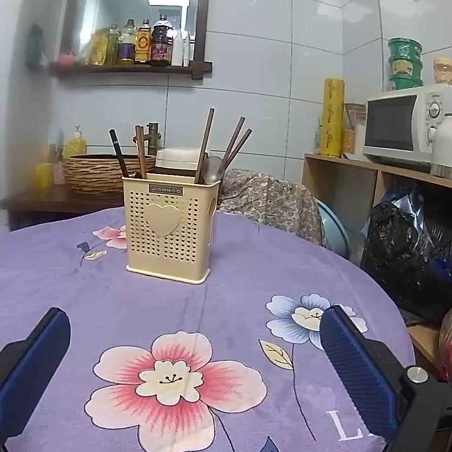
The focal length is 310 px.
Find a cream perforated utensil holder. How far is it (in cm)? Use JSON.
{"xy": [170, 214], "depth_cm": 45.7}
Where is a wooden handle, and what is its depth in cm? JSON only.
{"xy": [204, 154], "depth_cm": 48.4}
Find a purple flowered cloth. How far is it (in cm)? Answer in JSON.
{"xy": [195, 420], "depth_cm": 22.2}
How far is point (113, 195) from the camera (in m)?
1.08
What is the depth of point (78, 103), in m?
1.37
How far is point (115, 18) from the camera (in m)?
1.27
